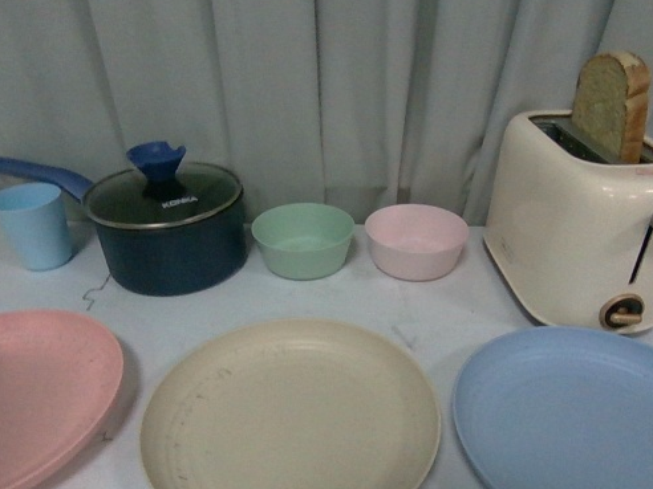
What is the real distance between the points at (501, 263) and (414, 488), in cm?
31.8
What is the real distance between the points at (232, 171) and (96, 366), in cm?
27.6
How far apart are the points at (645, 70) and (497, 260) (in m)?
0.224
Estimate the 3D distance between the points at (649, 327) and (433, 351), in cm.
20.5
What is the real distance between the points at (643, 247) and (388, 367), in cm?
23.7
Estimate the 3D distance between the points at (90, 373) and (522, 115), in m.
0.516
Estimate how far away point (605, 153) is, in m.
0.488
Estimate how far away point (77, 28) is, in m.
0.541
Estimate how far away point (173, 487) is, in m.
0.347
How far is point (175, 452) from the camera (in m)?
0.375
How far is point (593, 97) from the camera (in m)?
0.515
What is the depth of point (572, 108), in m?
0.553
